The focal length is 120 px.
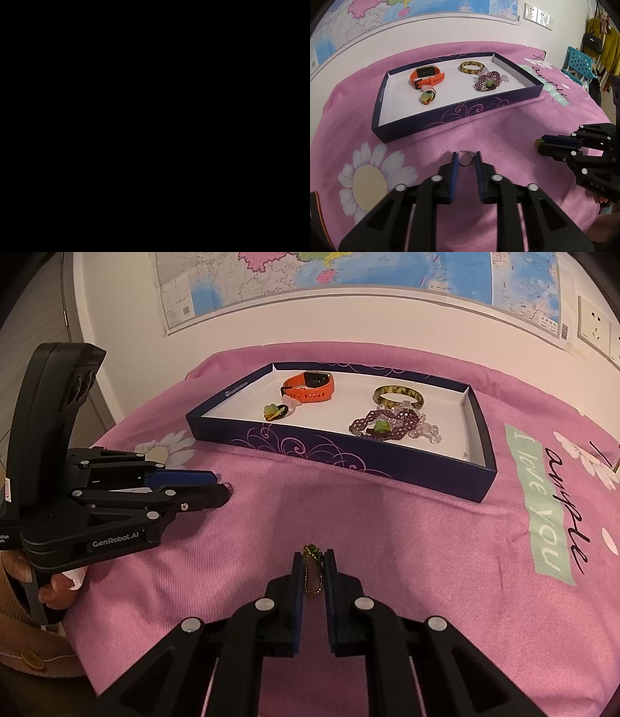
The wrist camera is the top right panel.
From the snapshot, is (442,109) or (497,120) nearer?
(442,109)

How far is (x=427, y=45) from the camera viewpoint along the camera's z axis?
0.30 meters

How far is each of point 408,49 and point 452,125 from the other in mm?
311

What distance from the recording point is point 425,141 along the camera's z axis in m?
0.14

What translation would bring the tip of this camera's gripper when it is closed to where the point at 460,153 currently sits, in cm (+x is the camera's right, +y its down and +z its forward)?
(-0.6, -0.2, 0.3)

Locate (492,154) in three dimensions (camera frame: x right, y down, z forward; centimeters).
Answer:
(3.1, 3.4, 13.4)

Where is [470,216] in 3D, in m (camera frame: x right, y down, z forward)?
(0.005, 0.086, 0.089)

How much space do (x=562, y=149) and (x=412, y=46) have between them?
427mm

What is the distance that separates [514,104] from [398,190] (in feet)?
0.65

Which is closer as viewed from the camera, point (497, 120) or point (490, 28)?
point (497, 120)

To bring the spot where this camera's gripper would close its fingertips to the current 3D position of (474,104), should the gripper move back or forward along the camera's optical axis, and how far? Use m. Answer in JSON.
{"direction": "forward", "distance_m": 0.023}

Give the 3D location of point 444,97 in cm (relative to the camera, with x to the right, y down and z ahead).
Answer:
(-3.5, -4.5, 19.4)

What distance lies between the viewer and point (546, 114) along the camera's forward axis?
181 millimetres

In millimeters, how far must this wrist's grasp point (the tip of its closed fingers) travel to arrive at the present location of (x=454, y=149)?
15

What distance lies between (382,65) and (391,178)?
1.076 ft

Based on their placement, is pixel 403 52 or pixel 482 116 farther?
pixel 403 52

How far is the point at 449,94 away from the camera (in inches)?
7.93

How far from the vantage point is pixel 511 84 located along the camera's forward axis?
23.5cm

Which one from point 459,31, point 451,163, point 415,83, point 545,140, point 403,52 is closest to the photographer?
point 451,163

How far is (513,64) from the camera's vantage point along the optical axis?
0.829 ft

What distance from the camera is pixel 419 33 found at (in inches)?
10.28

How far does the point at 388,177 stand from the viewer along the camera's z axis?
0.11m

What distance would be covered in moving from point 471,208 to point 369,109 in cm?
23.6

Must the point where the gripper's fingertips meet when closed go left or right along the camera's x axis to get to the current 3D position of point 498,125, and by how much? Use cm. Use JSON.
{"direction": "right", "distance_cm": 4.6}

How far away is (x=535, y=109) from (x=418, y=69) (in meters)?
0.25

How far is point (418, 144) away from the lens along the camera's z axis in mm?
137

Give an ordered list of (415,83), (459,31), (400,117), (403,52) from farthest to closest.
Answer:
(459,31) > (403,52) > (415,83) > (400,117)
